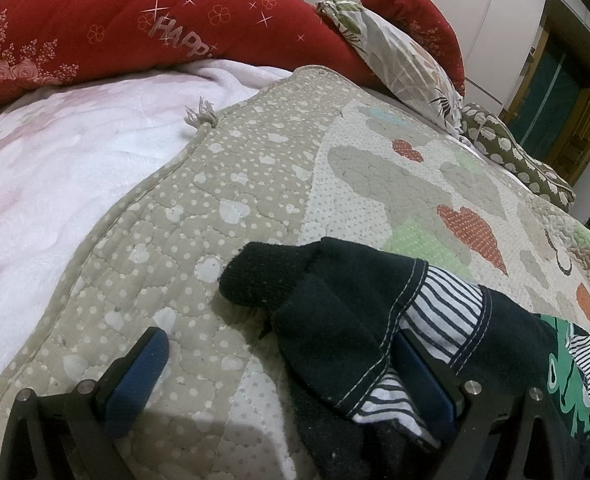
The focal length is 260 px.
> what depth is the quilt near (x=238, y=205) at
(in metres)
0.147 m
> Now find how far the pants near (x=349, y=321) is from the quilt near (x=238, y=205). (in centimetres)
9.1 cm
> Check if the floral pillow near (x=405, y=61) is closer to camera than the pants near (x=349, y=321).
Nope
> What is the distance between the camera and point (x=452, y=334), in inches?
3.9 in
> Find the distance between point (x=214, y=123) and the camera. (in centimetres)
18.9 cm
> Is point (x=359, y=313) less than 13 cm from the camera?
Yep
